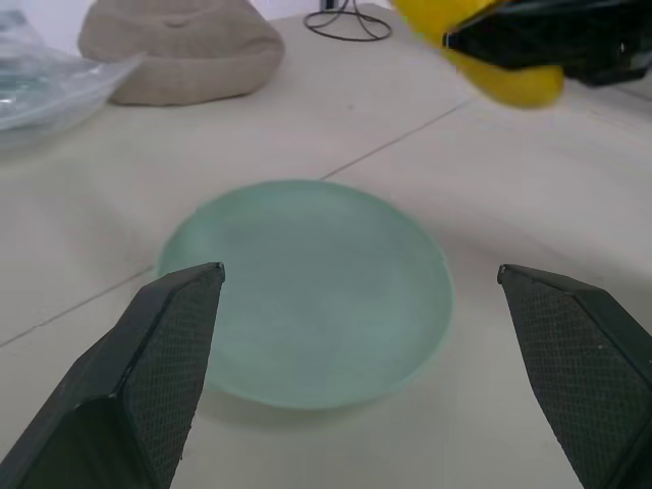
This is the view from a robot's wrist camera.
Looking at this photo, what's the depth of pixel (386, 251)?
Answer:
Depth: 0.302 metres.
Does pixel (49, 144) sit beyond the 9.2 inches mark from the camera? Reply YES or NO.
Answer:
YES
